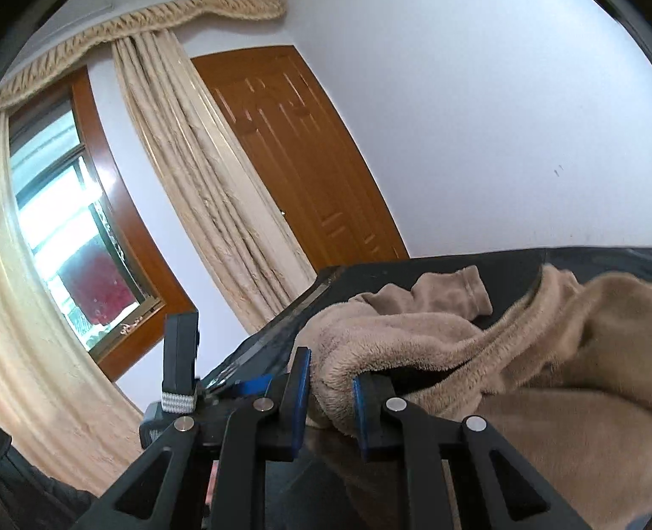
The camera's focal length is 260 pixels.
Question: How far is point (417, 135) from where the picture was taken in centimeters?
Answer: 137.8cm

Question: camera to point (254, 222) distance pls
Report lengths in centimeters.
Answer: 106.0cm

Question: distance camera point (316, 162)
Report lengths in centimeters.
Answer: 149.5cm

